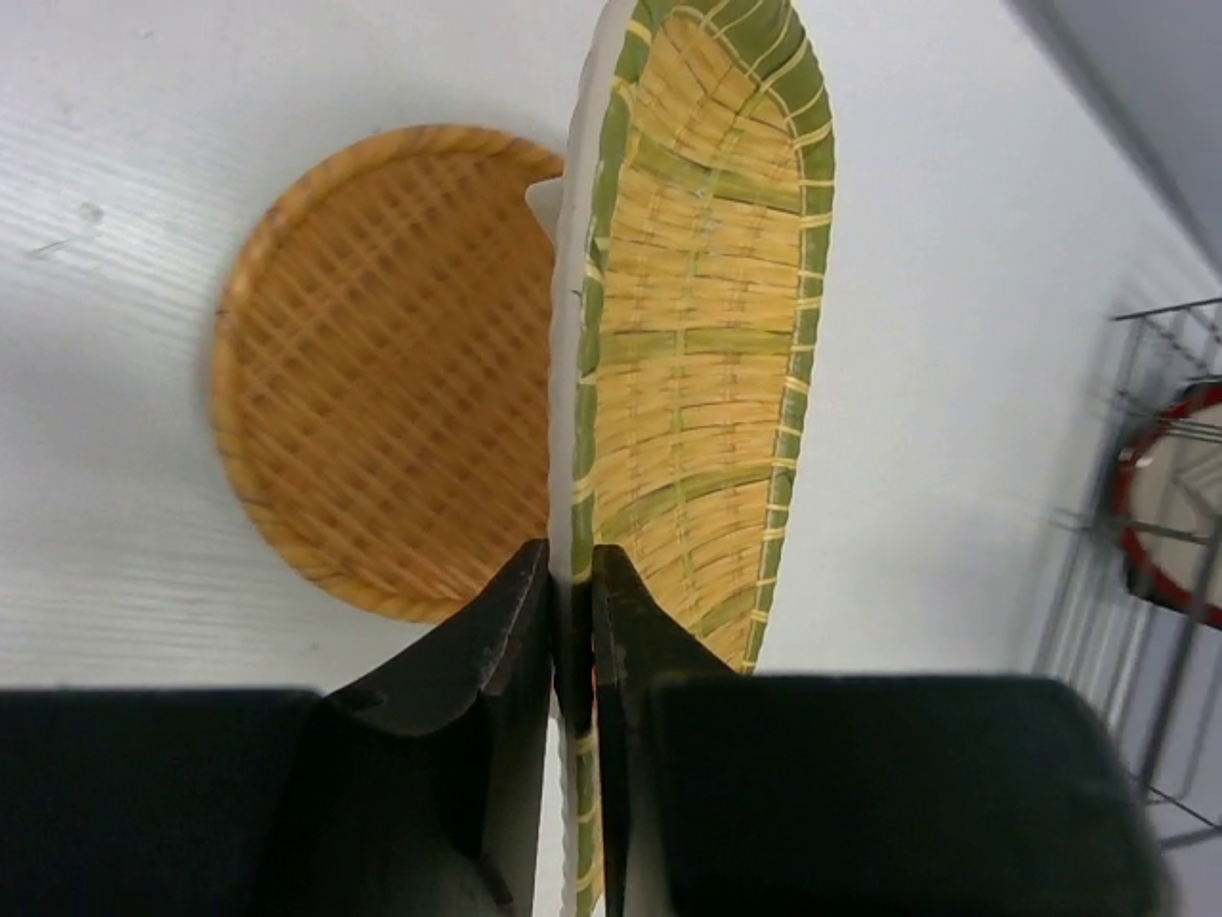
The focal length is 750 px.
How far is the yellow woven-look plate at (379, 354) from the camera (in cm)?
24.8
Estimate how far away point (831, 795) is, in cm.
3.1
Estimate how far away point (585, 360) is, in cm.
11.5
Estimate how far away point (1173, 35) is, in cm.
49.3
